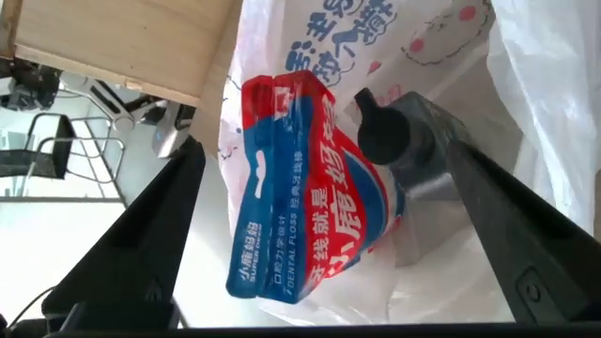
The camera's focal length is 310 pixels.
the point at (70, 130) observed depth (inches): 99.1
sensor-to-point at (545, 104) distance (inches): 6.3
the point at (18, 184)/the point at (354, 287) closer to camera: point at (354, 287)
depth to the point at (337, 226) (inches): 8.3
camera proximity the point at (118, 20) vs the point at (45, 219): point at (118, 20)
the point at (337, 226) distance from the point at (354, 287) (inches): 3.0
